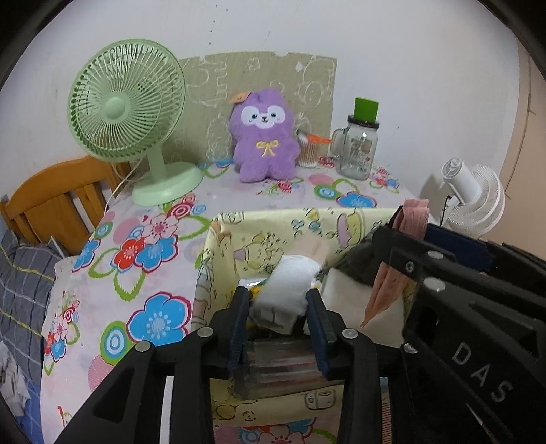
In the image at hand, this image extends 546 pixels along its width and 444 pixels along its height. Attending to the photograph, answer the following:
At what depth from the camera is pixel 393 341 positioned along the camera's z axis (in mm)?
135

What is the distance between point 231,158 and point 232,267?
0.396 m

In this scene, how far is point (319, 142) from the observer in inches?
16.16

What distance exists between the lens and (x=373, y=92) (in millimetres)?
419

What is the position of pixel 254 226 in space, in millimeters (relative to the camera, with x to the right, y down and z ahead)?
(-18, -11, 184)

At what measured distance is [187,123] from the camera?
428 mm

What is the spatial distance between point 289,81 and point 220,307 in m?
0.496

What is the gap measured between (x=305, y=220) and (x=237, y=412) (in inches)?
6.14

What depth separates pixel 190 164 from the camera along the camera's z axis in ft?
1.480

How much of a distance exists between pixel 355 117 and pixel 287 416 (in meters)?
0.471

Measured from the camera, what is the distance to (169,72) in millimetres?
202

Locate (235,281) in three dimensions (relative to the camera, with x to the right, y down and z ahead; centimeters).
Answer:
(-4.1, 4.4, 21.0)

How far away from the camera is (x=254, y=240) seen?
7.64 inches

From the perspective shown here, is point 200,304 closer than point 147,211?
Yes

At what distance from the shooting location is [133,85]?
0.599 feet

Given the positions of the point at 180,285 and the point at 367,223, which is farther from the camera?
the point at 180,285

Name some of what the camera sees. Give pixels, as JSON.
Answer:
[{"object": "squashy white roll", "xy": [290, 287]}]

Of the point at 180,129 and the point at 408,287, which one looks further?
the point at 180,129
